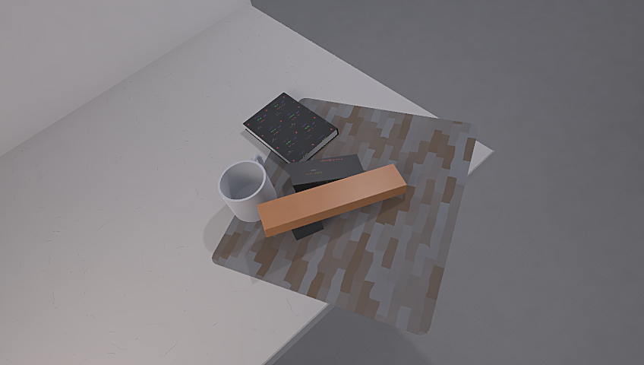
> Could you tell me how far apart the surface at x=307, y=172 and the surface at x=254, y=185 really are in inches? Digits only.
4.5
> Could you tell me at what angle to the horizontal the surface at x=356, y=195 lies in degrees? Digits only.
10
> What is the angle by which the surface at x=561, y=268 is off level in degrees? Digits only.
0
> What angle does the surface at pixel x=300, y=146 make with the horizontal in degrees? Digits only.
0
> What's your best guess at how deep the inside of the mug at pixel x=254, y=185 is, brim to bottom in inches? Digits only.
2.6
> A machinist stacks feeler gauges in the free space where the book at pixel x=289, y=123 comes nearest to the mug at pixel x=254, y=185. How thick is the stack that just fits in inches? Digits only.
1.5
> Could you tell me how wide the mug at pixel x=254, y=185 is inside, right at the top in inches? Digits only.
3.1
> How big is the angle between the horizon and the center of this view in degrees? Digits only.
54
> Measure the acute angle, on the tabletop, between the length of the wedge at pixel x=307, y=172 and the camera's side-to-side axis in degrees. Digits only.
14
